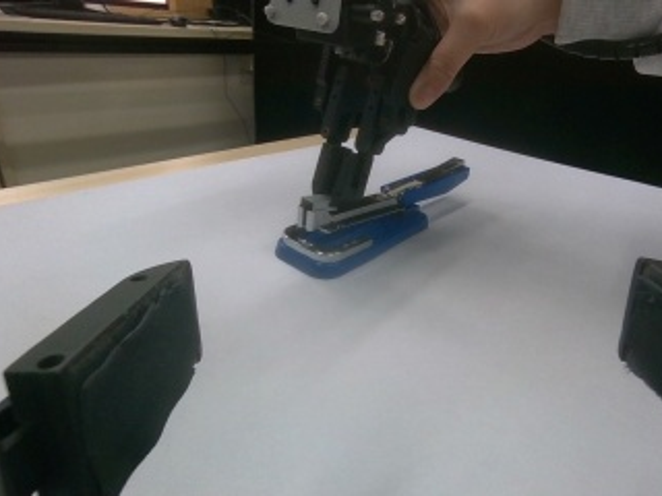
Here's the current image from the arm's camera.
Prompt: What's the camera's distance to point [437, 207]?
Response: 16.7in

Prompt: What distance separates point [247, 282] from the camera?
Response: 11.5in

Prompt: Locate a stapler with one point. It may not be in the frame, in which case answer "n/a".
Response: [369, 226]

